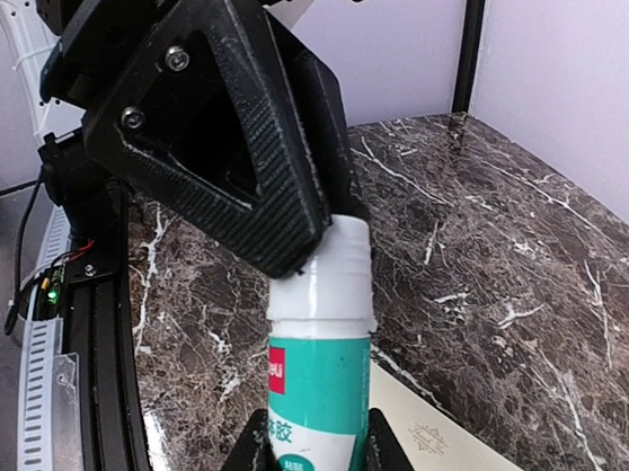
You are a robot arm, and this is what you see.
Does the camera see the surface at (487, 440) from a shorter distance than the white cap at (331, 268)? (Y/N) N
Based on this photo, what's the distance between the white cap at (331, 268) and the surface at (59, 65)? 101 mm
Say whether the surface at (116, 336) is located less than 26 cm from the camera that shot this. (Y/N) N
